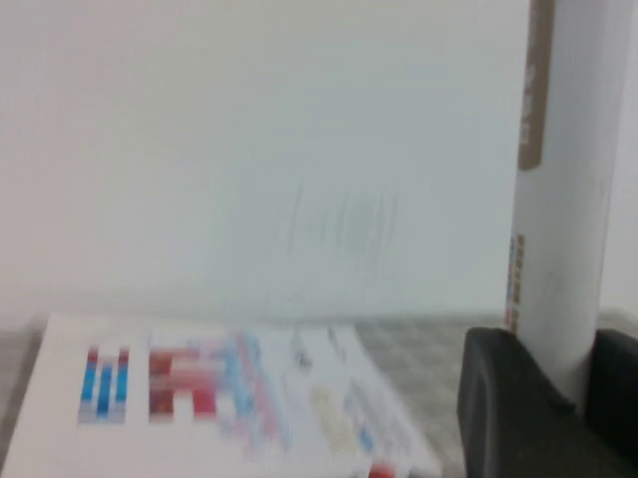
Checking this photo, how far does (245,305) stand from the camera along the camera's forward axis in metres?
0.643

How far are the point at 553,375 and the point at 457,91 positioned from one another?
0.595 metres

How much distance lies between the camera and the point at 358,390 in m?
0.516

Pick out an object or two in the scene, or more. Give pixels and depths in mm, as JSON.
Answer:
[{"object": "pen", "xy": [563, 200], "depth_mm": 102}]

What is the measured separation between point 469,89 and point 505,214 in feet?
0.559

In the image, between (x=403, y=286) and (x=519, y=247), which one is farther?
(x=403, y=286)

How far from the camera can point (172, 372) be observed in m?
0.497

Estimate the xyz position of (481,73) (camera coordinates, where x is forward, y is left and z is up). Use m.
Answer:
(0.665, -0.185, 0.191)

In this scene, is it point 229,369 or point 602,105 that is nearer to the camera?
point 602,105

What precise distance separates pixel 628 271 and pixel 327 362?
0.507 metres

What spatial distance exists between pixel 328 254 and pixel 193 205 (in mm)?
161

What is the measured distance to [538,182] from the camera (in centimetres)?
10.4

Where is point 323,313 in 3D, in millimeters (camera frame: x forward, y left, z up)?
(685, -12, -75)

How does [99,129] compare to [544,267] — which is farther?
[99,129]

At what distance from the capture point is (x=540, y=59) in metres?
0.099

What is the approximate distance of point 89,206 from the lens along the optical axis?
54.7cm

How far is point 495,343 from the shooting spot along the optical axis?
0.340ft

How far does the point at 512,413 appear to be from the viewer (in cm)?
7.7
